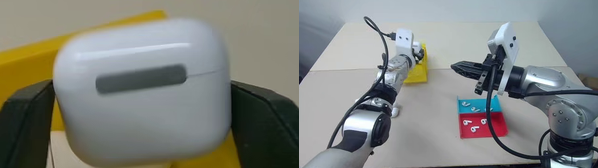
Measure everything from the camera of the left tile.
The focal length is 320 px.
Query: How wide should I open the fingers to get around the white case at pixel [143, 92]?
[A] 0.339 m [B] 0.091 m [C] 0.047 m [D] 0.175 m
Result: C
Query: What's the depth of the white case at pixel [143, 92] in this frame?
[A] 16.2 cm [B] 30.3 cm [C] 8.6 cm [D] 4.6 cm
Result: C
